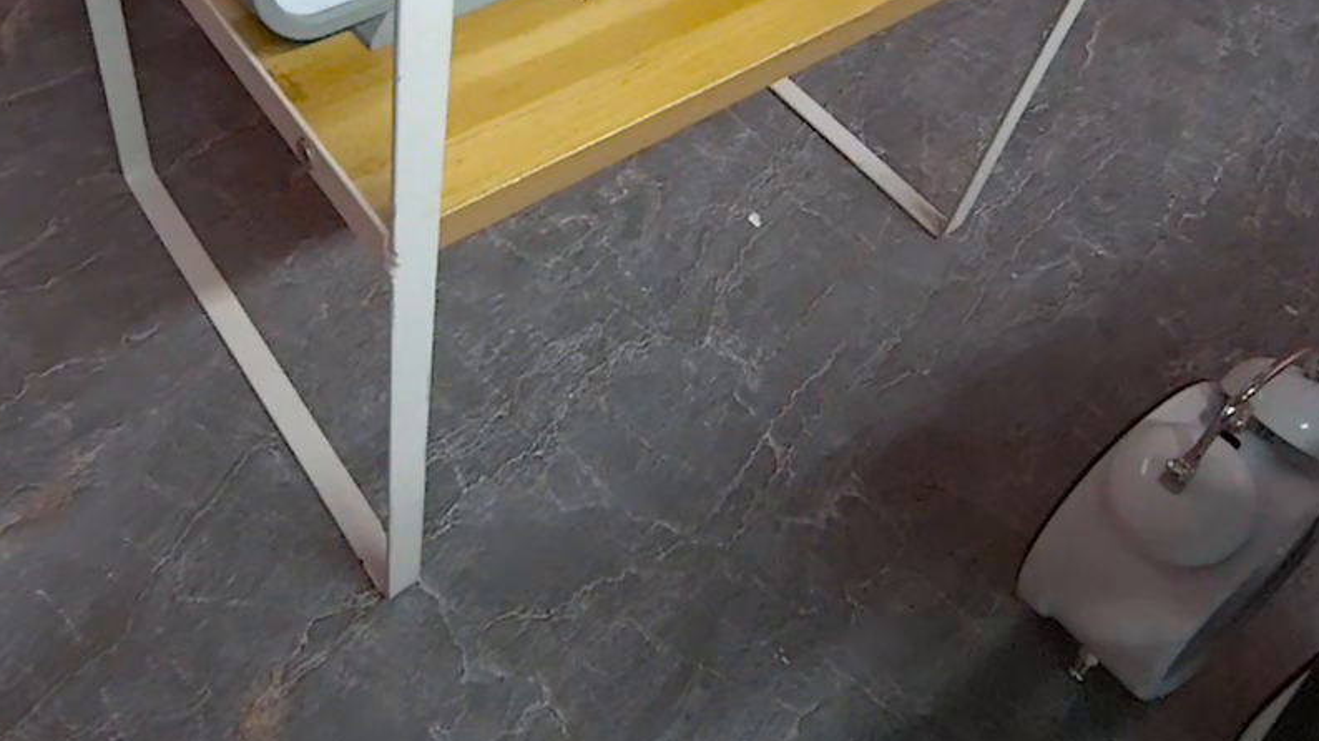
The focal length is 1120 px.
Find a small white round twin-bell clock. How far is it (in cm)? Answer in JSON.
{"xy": [1181, 530], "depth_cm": 30.1}
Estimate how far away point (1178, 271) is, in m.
0.49
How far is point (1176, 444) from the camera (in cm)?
30.7
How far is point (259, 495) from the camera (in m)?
0.38
